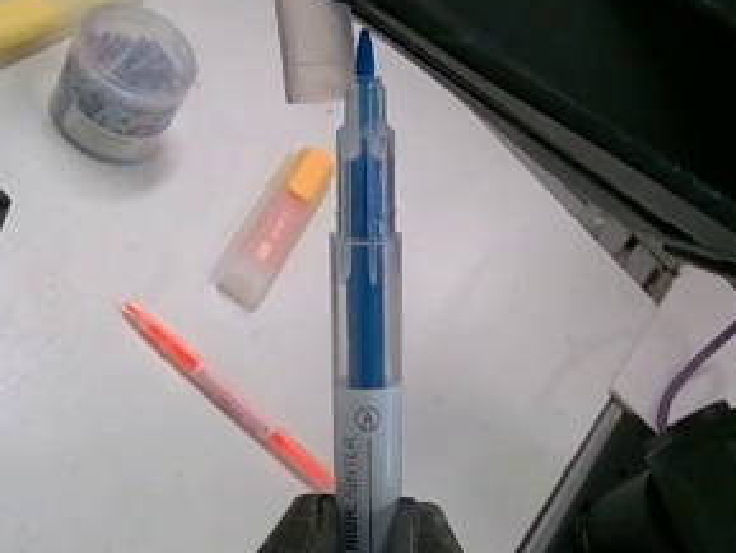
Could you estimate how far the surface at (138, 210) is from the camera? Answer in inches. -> Approximately 20.5 inches.
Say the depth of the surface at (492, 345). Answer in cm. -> I'd estimate 59.9 centimetres.
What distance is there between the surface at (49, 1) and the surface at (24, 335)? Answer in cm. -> Around 19.3 centimetres, point to point.
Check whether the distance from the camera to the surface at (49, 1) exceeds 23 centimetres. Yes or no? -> Yes.
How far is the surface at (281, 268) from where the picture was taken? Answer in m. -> Estimated at 0.548 metres.
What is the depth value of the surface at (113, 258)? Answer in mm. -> 497 millimetres, roughly.
